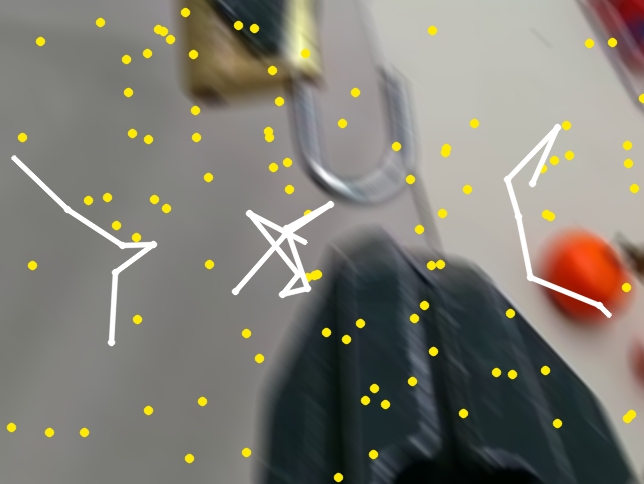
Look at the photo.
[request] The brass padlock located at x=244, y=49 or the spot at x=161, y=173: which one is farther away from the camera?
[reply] The spot at x=161, y=173.
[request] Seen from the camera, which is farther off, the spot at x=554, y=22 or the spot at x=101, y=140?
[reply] The spot at x=554, y=22.
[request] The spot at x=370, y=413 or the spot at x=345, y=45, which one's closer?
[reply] The spot at x=370, y=413.
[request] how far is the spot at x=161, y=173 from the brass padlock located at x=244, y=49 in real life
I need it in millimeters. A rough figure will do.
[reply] About 186 mm.
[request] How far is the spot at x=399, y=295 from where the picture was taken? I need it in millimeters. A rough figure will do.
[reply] About 75 mm.
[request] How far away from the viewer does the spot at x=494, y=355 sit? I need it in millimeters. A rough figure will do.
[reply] About 70 mm.
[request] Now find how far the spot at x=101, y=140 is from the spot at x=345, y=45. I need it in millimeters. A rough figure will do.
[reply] About 147 mm.
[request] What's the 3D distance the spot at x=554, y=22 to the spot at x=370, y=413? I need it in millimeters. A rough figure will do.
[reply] About 472 mm.
